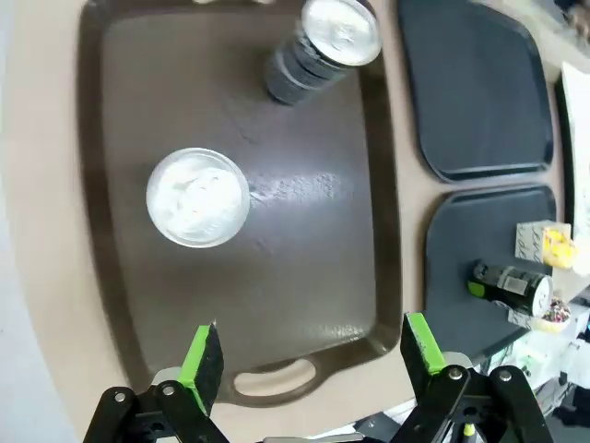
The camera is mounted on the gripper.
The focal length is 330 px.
Need the farther of pixel (29,78) and pixel (171,400) from the camera. Answer in JSON.
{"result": "pixel (29,78)"}
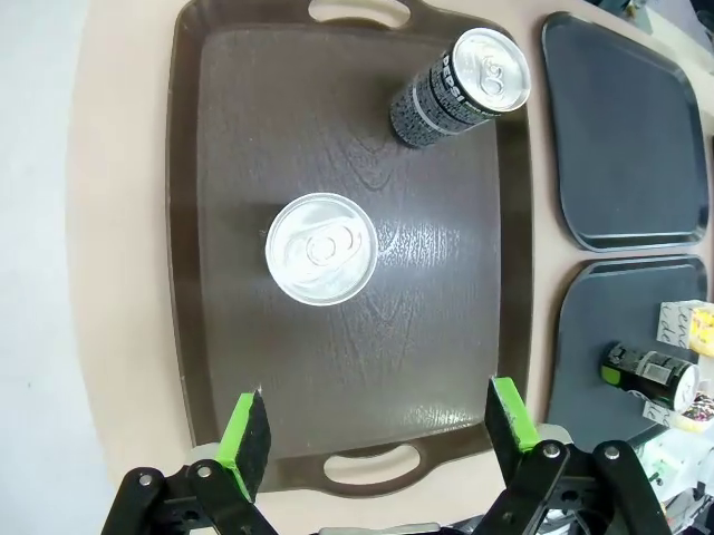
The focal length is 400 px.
Need the farther of pixel (531,490) and pixel (299,96) from the camera. Answer in JSON.
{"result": "pixel (299,96)"}
